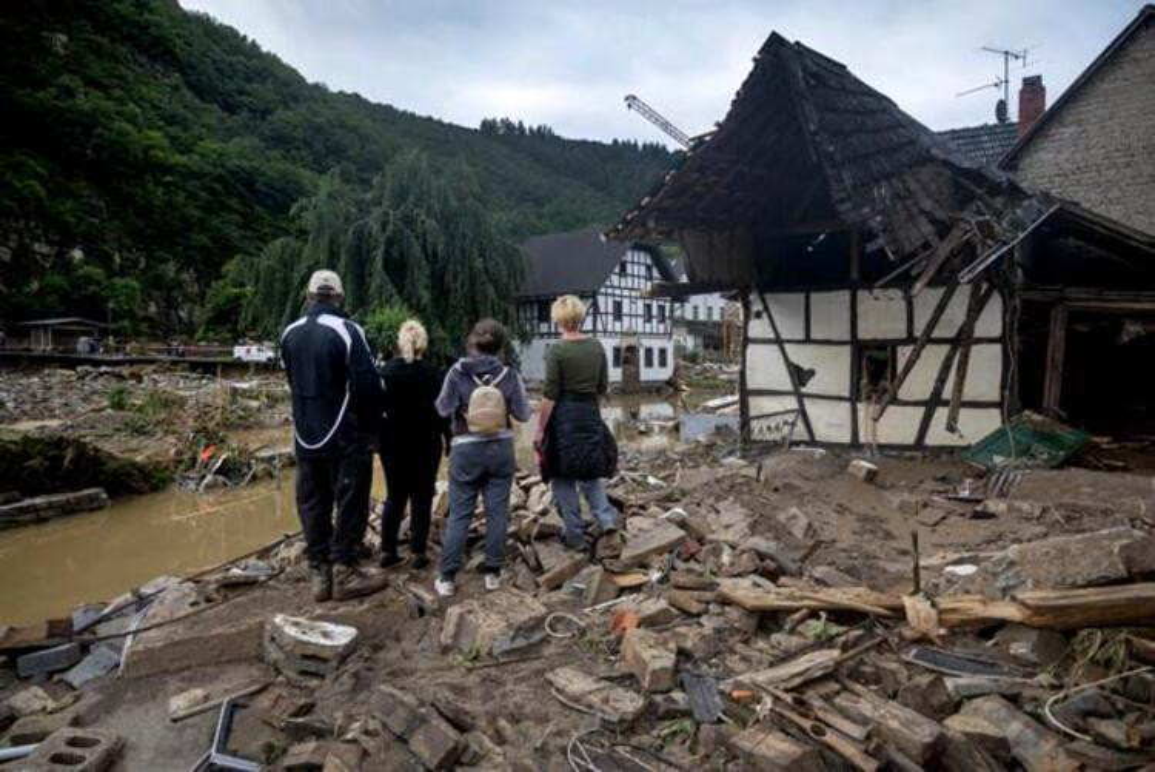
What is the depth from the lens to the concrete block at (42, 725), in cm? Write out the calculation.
Edges: (4, 735), (71, 725)
Real size across the view ≈ 33.9 cm
Apparent size = √((71 − 4)² + (735 − 725)²) = 68 px
Focal length ≈ 650 px
Depth = focal length × real size / apparent size = 650 × 33.9 / 68 = 324.0 cm
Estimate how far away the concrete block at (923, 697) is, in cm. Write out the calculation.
Edges: (904, 683), (956, 708)
Real size across the view ≈ 24.2 cm
Apparent size = √((956 − 904)² + (708 − 683)²) = 58 px
Depth = focal length × real size / apparent size = 650 × 24.2 / 58 = 271.2 cm
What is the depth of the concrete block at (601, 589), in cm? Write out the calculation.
Edges: (597, 567), (597, 604)
Real size across the view ≈ 23.6 cm
Apparent size = 604 − 567 = 37 px
Depth = focal length × real size / apparent size = 650 × 23.6 / 37 = 414.6 cm
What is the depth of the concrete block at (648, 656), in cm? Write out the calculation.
Edges: (649, 630), (649, 691)
Real size across the view ≈ 29.8 cm
Apparent size = 691 − 630 = 61 px
Depth = focal length × real size / apparent size = 650 × 29.8 / 61 = 317.5 cm
